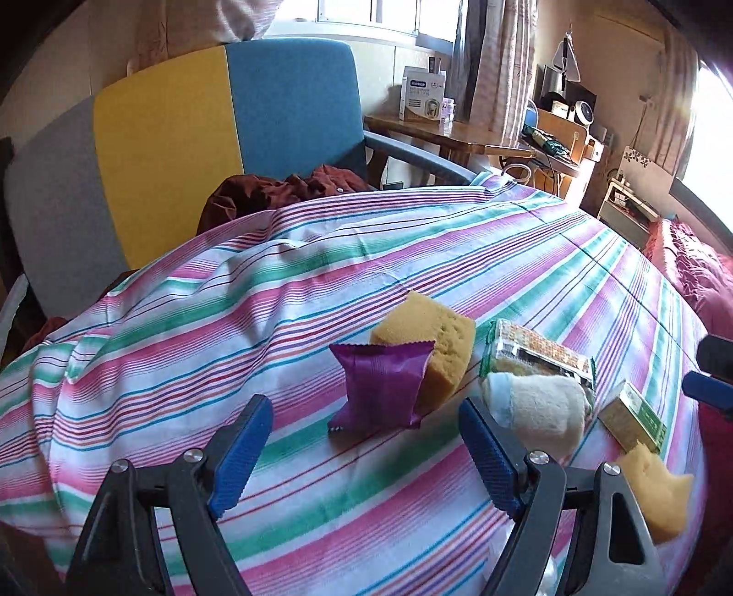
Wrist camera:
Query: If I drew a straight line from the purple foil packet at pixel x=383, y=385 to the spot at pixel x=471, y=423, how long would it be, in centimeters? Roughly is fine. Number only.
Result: 5
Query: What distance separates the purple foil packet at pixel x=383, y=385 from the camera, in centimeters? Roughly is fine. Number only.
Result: 14
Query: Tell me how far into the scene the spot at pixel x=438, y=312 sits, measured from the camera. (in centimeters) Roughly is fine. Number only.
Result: 20
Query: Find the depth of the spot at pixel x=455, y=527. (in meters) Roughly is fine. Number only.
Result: 0.12
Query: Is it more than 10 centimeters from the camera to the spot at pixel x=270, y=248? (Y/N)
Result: Y
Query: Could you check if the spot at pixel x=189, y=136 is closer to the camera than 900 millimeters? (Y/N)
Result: Y
